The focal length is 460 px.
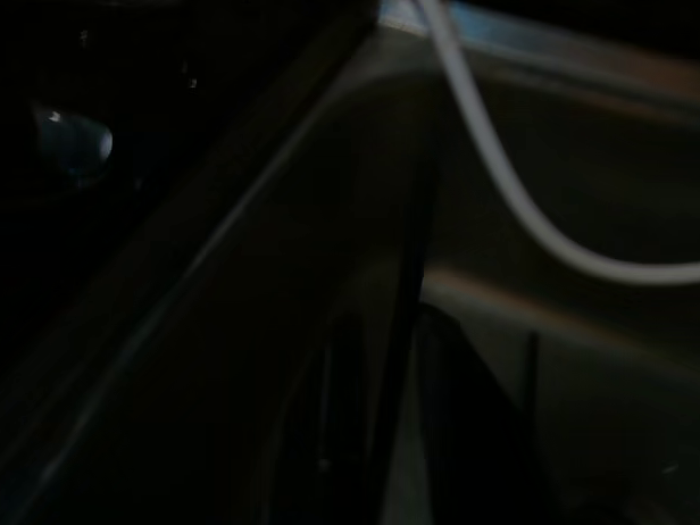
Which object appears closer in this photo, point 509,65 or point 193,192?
point 193,192

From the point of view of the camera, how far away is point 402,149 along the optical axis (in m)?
0.271

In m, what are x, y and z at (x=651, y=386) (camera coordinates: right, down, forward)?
(0.219, 0.090, 0.328)

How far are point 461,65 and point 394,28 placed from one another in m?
0.047

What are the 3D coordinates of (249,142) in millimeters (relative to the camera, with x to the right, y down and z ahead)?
(-40, -48, 182)

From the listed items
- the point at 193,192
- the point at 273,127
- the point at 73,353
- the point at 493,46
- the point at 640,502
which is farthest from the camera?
the point at 640,502

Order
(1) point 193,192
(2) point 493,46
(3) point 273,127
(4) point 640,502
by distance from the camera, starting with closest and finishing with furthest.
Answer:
1. (1) point 193,192
2. (3) point 273,127
3. (2) point 493,46
4. (4) point 640,502

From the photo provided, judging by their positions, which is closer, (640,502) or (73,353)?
(73,353)

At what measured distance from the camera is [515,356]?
0.339 meters

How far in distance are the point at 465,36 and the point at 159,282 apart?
207 mm

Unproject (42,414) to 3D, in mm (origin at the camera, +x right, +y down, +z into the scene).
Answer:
(-82, 41, 122)

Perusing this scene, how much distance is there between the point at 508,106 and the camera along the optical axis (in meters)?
0.256

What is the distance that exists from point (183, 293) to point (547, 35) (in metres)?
0.227

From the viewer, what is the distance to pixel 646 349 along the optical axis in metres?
0.329

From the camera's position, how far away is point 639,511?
29.7 cm

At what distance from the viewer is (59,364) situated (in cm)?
12.5

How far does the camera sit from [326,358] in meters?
0.079

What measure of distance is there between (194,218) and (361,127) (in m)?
0.122

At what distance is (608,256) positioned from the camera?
30.2cm

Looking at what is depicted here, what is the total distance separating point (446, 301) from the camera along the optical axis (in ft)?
1.143

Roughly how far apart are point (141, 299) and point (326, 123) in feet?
0.417

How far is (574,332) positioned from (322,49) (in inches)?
10.52

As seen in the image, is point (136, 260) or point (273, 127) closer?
point (136, 260)
